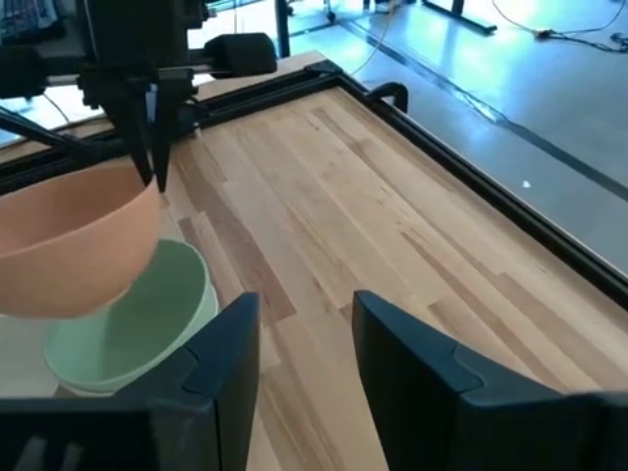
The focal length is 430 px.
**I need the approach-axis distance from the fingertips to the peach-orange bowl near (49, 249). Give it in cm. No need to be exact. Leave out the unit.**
13

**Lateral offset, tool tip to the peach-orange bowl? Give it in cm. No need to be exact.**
14 to the left

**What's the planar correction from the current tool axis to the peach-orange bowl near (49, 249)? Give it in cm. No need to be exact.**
14 to the left / 4 down

